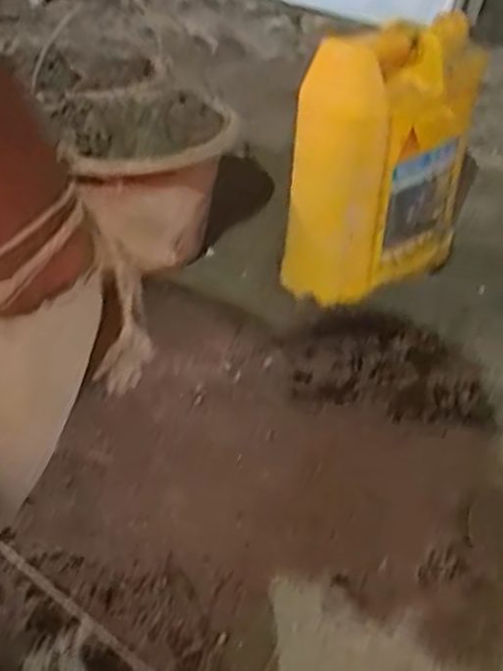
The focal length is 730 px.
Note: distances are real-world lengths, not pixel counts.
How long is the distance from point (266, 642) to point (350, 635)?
59 millimetres

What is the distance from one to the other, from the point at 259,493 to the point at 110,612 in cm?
15.4

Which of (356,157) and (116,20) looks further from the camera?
(116,20)

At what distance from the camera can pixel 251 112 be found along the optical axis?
1.467 m

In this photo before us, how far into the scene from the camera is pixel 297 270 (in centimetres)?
81.4

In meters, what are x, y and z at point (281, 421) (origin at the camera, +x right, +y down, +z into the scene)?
(0.028, 0.080, 0.677)

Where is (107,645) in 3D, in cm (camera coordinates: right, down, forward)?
(-9.4, 20.3, 47.7)

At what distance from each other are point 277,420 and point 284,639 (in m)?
0.218

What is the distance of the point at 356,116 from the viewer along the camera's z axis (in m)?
0.697

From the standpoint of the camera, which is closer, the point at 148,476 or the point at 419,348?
the point at 148,476

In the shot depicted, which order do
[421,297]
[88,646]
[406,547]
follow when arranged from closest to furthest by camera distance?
[88,646] < [406,547] < [421,297]

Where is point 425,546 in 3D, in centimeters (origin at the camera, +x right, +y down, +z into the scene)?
(13.2, 16.0, 54.8)

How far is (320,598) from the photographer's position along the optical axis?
0.529 m

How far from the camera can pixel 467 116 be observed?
0.760m

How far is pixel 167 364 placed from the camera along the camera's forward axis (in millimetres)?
719

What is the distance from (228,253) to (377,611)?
1.766ft

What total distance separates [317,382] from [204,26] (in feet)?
4.691

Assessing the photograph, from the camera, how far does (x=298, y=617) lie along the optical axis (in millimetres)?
518

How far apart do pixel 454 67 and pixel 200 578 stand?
0.554 meters

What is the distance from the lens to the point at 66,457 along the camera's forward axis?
2.105 feet

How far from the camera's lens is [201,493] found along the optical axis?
61.3cm

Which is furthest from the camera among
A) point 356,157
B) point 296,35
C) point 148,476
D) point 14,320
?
point 296,35

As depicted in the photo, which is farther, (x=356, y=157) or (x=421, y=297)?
(x=421, y=297)
